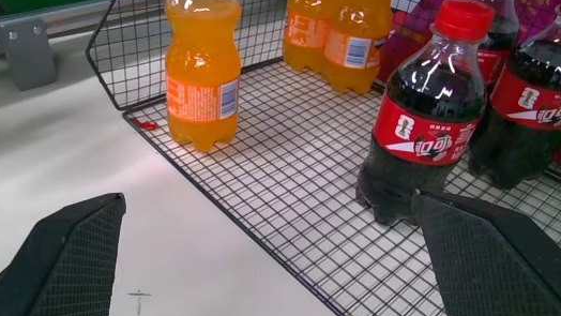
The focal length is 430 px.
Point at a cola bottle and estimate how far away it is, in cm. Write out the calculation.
Pixel: (421, 120)
Opposite edges: (383, 98), (476, 127)
Size in pixels = √((476 - 383)² + (127 - 98)²) = 97 px
True size ≈ 5.9 cm
Depth = focal length · true size / size in pixels = 430 · 5.9 / 97 = 26.2 cm
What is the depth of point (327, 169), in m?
0.370
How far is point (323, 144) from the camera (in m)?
0.398
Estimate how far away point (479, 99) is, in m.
0.256
